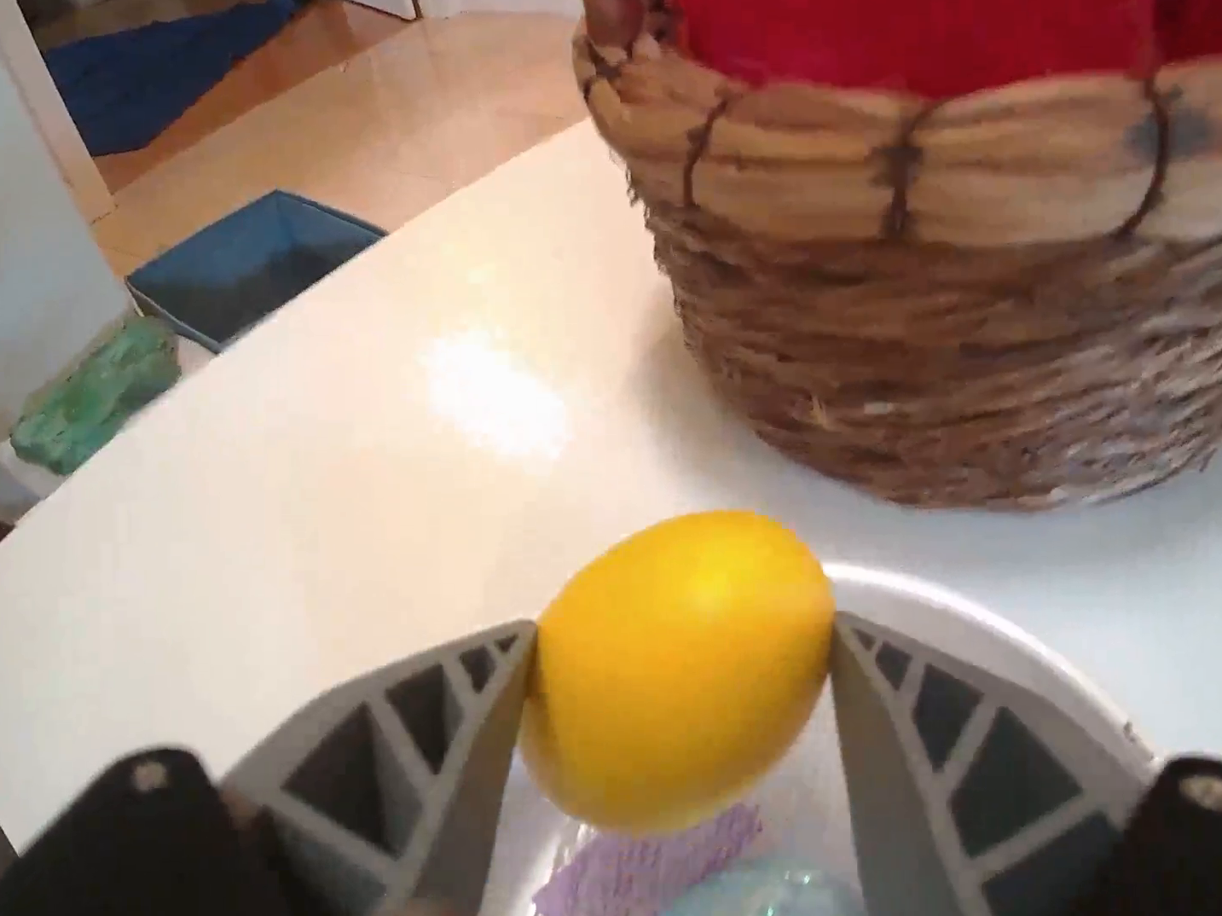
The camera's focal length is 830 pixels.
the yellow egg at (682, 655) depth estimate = 11.0cm
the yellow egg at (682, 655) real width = 4.1cm
